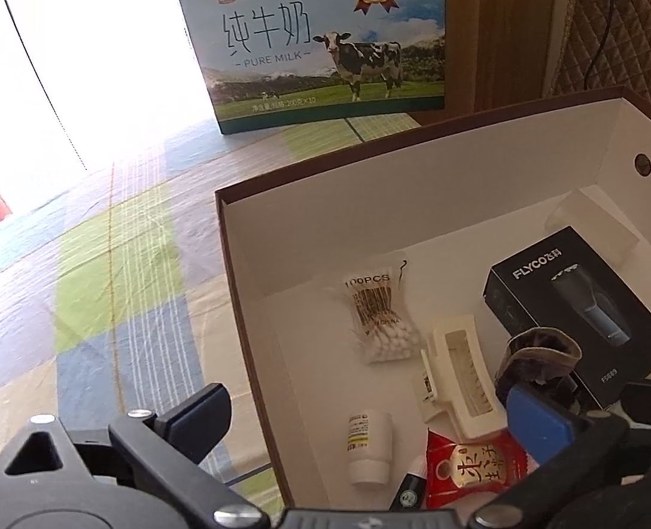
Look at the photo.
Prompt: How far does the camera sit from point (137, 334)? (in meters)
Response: About 0.369 m.

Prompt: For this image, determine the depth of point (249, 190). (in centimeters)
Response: Its depth is about 28.5 cm.

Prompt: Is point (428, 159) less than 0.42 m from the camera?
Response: yes

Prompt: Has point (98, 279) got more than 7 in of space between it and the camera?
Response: yes

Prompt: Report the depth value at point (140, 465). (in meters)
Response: Point (140, 465) sits about 0.075 m away.

